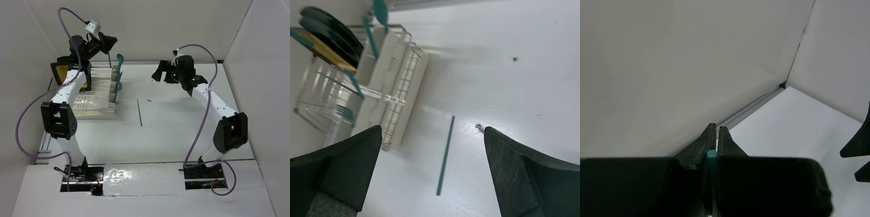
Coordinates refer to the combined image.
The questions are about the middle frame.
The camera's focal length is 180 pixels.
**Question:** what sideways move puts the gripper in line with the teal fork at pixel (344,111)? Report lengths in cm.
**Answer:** 15.7 centimetres left.

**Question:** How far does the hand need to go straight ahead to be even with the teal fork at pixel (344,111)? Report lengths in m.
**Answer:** 0.108 metres.

